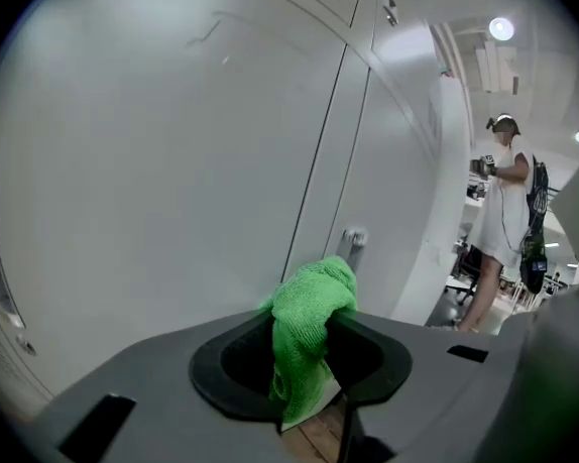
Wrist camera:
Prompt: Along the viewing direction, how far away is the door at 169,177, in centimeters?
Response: 5.8cm

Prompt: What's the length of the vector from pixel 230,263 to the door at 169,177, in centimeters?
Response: 5.5cm

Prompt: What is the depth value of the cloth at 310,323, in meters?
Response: 0.075m

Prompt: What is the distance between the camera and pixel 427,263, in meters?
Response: 0.253m

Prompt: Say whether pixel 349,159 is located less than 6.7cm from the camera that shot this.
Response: no

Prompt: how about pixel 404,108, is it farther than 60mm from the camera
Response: yes

